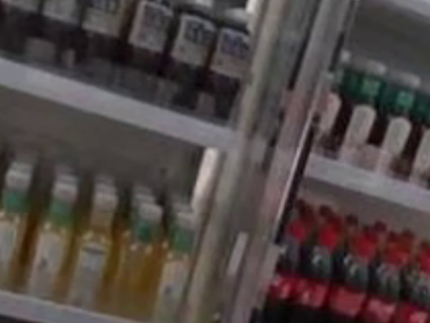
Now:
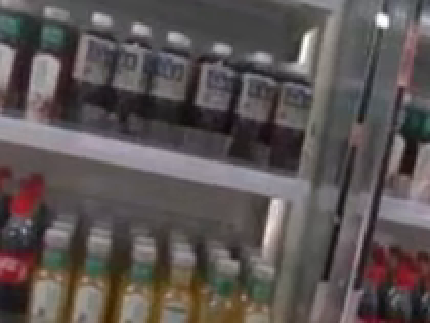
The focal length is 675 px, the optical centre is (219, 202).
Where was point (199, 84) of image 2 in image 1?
[135, 21]
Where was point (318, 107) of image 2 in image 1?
[260, 58]
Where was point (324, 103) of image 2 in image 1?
[267, 54]
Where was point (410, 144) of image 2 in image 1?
[345, 104]
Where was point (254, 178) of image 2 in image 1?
[192, 127]
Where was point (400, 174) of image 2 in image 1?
[332, 134]
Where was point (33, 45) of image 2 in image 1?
out of view
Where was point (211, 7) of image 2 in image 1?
out of view
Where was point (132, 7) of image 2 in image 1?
out of view
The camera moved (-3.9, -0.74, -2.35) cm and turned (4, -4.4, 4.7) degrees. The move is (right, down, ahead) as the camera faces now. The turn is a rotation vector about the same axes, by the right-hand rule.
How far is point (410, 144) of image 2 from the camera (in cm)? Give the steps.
In image 1: (345, 104)
Lens distortion: small
With the camera's turn undone = (345, 104) rotated by (-4, 4.4, -4.7) degrees = (392, 138)
Parallax in x = 392 - 410 = -18 px
Pixels from centre = 392 - 219 = 173 px
Depth = (focal length × move right - pixels from centre × move ahead) / parallax = (675 × (-3.9) - 173 × (-2.35)) / (-18) = (-2632.5 - (-406.55)) / (-18) = -2225.95 / (-18) = 123.7 cm
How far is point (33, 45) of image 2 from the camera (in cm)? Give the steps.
In image 1: out of view, so can't triangulate
Depth ≈ 111.3 cm
